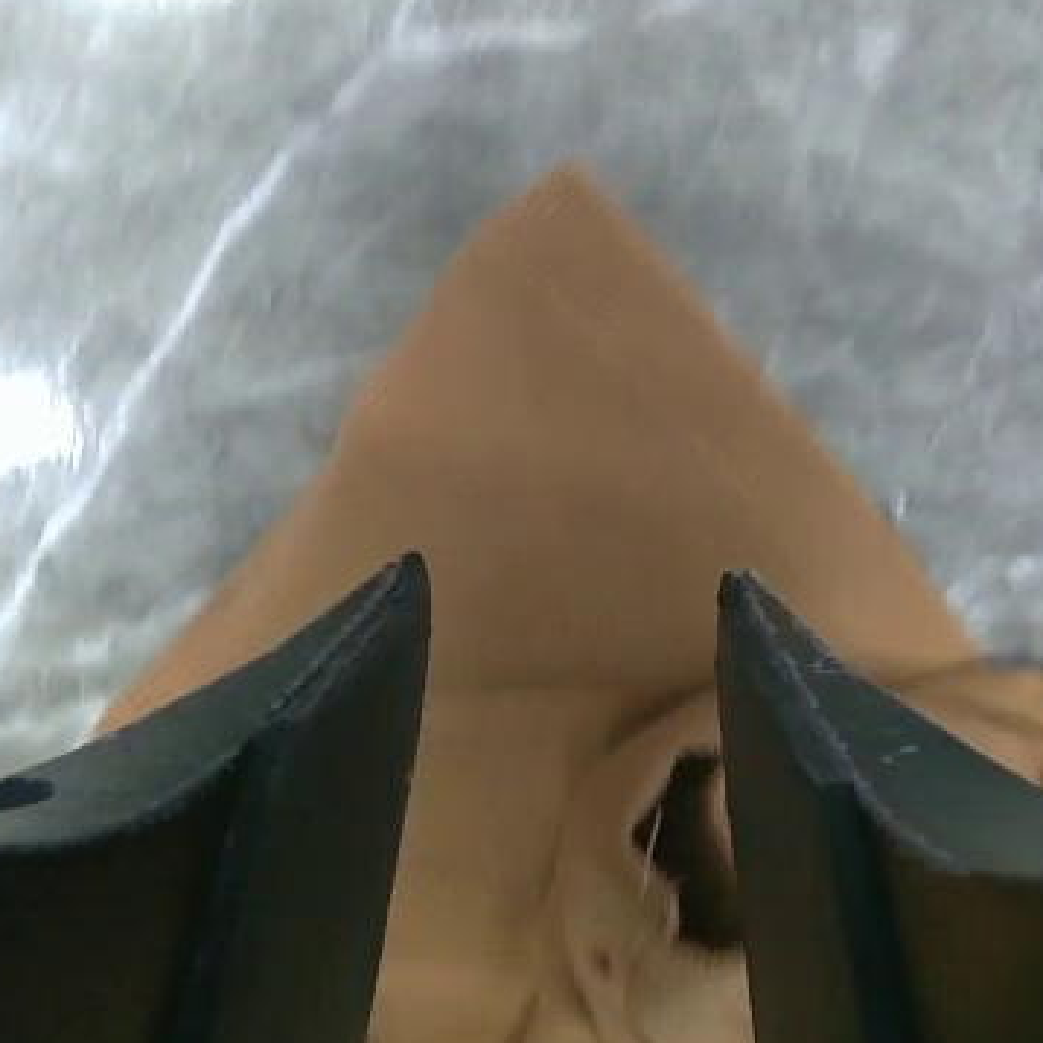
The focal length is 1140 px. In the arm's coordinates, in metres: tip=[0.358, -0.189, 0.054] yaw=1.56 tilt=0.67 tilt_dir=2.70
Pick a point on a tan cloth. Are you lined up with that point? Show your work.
Tan cloth: at (566, 435)
Spot straight below the gripper: (506, 501)
Offset right in the picture ≈ 0.011 m
Offset up in the picture ≈ 0.011 m
Picture right, in the arm's axes = (cos(yaw), sin(yaw)) = (cos(1.56), sin(1.56)) = (0.011, 1.000)
Picture up, in the arm's axes = (-sin(yaw), cos(yaw)) = (-1.000, 0.011)
Move = offset right × picture right + offset up × picture up = 0.011 × (0.011, 1.000) + 0.011 × (-1.000, 0.011) = (-0.011, 0.011) m
New position = tip + move = (0.358, -0.189) + (-0.011, 0.011) = (0.347, -0.178) m
Length of the move = √((-0.011)² + 0.011²) = 0.016 m
Lined up (within 0.02 m)? 0.016 < 0.02, so yes
